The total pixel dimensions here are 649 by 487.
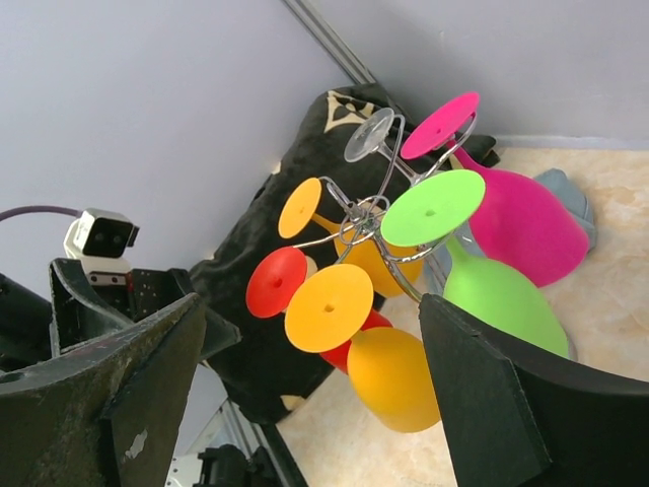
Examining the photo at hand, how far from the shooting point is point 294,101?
0.85m

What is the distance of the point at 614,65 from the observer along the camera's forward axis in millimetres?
504

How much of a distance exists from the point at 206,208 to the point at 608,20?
70.7 cm

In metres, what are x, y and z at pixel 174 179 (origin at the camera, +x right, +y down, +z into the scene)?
(-0.296, -0.134, 0.784)

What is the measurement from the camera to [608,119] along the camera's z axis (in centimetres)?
57.9

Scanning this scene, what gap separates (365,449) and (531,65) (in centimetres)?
63.2

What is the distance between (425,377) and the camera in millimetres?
339

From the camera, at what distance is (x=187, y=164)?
78.6 centimetres

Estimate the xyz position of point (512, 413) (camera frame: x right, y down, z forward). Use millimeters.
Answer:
(39, 34, 81)

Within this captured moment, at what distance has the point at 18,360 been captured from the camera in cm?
35.5

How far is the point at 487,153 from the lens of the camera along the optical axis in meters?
0.75

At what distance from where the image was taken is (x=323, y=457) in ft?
2.15

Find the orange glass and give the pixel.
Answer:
(390, 380)

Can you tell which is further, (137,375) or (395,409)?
(395,409)

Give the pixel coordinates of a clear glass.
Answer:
(367,134)

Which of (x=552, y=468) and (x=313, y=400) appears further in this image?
(x=313, y=400)

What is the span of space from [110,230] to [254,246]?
14.20 inches

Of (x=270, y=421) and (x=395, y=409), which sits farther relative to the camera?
(x=270, y=421)

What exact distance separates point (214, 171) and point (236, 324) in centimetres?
31.7
